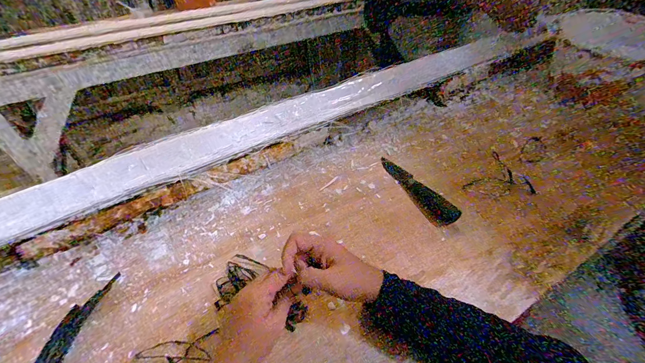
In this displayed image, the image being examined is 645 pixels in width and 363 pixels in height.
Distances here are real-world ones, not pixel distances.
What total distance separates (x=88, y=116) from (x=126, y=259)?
45.23 inches

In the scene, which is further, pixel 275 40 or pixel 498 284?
pixel 275 40

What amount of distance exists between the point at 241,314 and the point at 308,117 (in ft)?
1.379

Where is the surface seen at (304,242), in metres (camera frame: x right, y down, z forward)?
(-0.030, 0.099, 0.488)

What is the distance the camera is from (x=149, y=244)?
49.5cm

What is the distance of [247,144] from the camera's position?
590mm

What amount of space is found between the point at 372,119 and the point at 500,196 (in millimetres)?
327

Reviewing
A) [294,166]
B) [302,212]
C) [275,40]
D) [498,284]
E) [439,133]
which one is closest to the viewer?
[498,284]

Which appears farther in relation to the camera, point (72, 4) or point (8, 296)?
point (72, 4)

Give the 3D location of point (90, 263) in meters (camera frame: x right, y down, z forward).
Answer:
(-0.364, 0.129, 0.468)

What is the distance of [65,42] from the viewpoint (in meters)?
1.165

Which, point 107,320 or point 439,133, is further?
point 439,133

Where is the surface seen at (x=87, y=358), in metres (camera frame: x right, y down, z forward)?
(-0.288, 0.217, 0.366)

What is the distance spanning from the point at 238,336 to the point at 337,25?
1468 millimetres

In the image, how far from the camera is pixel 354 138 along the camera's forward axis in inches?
27.05

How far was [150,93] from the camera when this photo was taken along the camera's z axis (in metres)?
1.511

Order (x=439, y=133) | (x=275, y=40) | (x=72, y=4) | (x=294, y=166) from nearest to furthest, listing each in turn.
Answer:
1. (x=294, y=166)
2. (x=439, y=133)
3. (x=275, y=40)
4. (x=72, y=4)

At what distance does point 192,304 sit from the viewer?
16.23 inches

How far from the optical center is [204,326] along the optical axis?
388 millimetres

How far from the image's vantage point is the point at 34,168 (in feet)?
4.019

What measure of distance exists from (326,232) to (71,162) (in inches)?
54.81

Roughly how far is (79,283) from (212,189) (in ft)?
0.788

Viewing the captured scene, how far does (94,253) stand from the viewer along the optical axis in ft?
1.580
